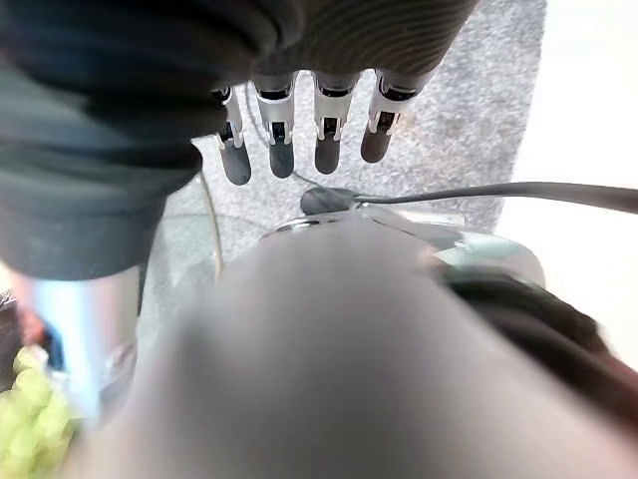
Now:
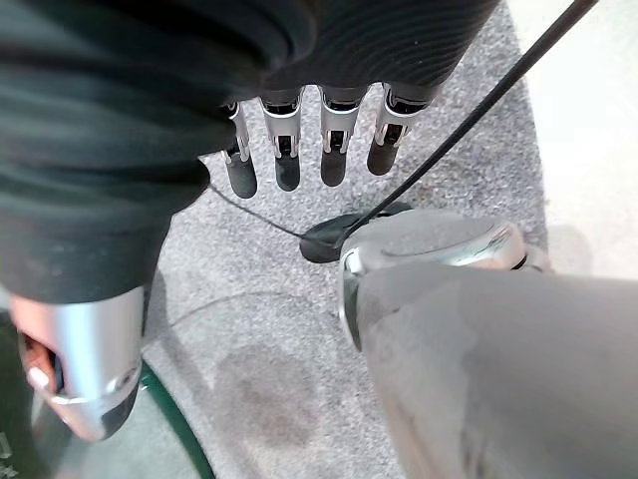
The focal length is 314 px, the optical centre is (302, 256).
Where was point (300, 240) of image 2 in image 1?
[304, 194]
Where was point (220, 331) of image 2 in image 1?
[203, 240]
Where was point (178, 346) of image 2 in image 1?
[161, 238]
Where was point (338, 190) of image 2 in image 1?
[351, 168]
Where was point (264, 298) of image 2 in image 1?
[253, 228]
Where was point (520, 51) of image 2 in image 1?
[526, 127]
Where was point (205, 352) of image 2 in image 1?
[182, 252]
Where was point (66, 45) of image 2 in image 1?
on the gripper
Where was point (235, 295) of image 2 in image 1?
[230, 216]
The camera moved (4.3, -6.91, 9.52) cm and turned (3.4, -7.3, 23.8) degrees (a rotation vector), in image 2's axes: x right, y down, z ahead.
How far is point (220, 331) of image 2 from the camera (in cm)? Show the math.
In image 1: (203, 240)
Lens distortion: small
With the camera's turn undone = (203, 240) rotated by (-3.4, 7.3, -23.8) degrees = (250, 290)
Parallax in y = 290 − 331 = -41 px
Pixels from centre = 290 − 256 = 34 px
Depth = (focal length × move down − pixels from centre × move ahead) ÷ parallax = (314 × (-6.91) − 34 × 9.52) ÷ (-41) = (-2169.74 − 323.68) ÷ (-41) = -2493.42 ÷ (-41) = 60.8 cm
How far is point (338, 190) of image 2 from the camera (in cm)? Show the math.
In image 1: (351, 168)
Lens distortion: small
With the camera's turn undone = (351, 168) rotated by (-3.4, 7.3, -23.8) degrees = (354, 165)
Parallax in y = 165 − 190 = -25 px
Pixels from centre = 165 − 256 = -91 px
Depth = (focal length × move down − pixels from centre × move ahead) ÷ parallax = (314 × (-6.91) − (-91) × 9.52) ÷ (-25) = (-2169.74 − (-866.32)) ÷ (-25) = -1303.42 ÷ (-25) = 52.1 cm
